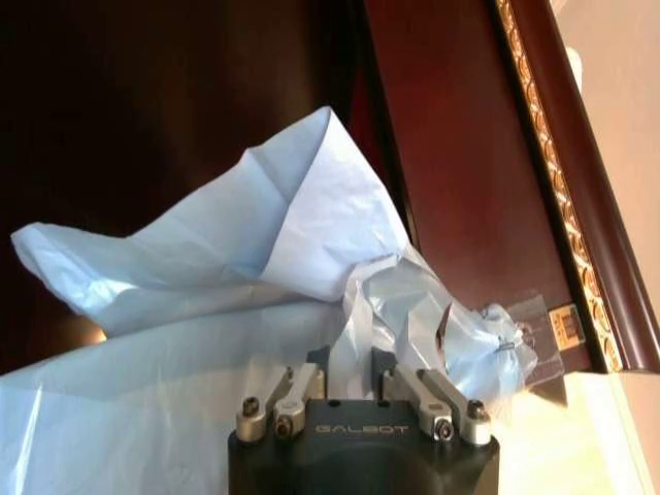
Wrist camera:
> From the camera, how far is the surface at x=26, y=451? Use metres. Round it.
About 0.26m.
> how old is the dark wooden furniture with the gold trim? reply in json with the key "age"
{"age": "can't tell from the photo"}
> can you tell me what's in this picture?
a black robot gripper is at a crumpled, pale bluish-white sheet of thin plastic, next to dark reddish-brown wooden furniture with gold decorative trim.
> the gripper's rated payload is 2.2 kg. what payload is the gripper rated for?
2.2 kg
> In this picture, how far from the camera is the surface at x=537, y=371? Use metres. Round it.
About 0.28m.
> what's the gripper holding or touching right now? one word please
plastic
